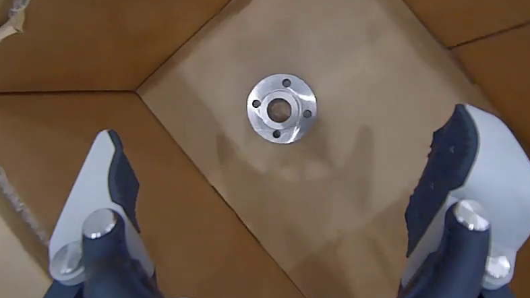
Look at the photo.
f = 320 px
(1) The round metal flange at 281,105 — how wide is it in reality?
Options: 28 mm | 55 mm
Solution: 55 mm
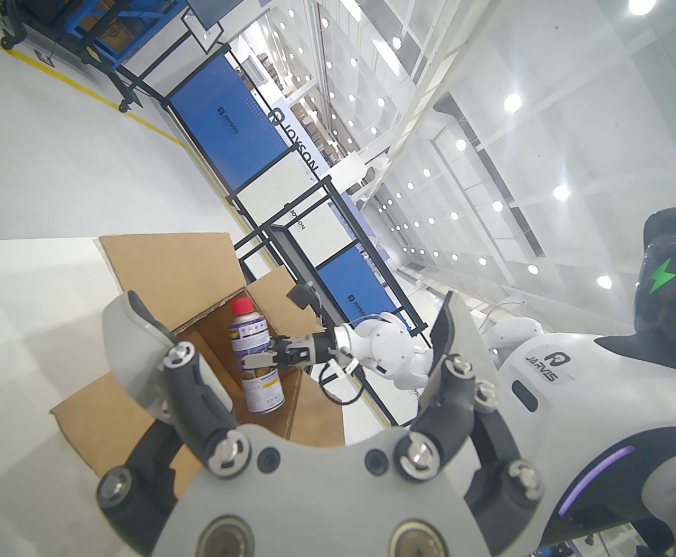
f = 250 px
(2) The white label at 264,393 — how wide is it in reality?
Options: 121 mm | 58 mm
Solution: 58 mm
